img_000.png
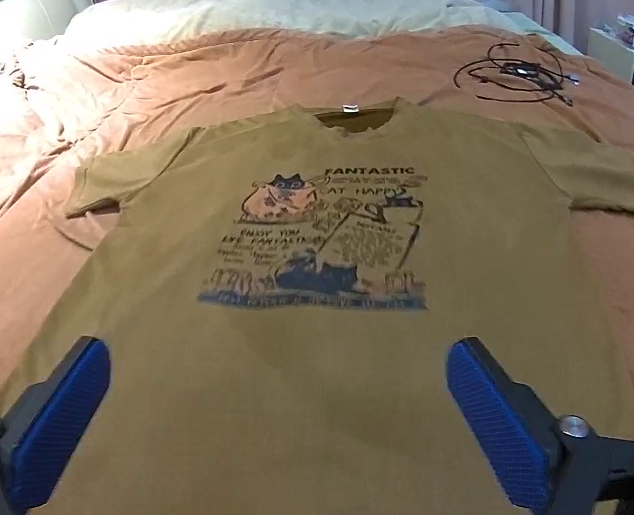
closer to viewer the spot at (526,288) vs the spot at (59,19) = the spot at (526,288)
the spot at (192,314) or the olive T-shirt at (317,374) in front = the olive T-shirt at (317,374)
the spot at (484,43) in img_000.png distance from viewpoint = 811 mm
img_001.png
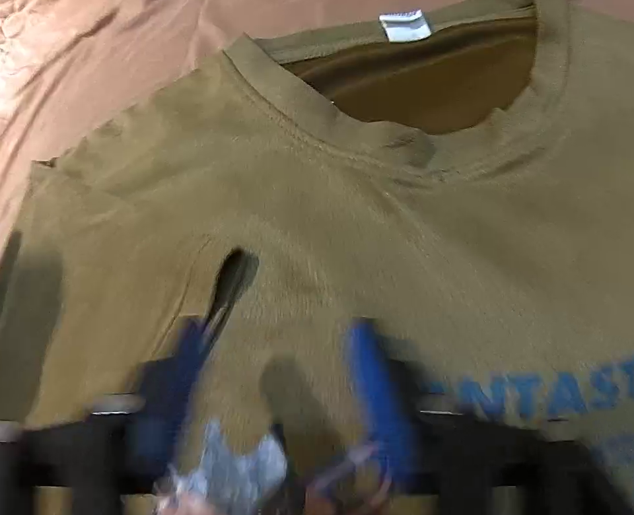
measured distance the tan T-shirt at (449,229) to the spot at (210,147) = 117 mm
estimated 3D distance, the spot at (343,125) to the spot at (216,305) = 94 mm
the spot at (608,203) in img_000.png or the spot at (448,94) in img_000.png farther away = the spot at (448,94) in img_000.png
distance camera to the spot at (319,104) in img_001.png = 186 mm
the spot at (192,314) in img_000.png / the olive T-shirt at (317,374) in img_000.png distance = 123 mm
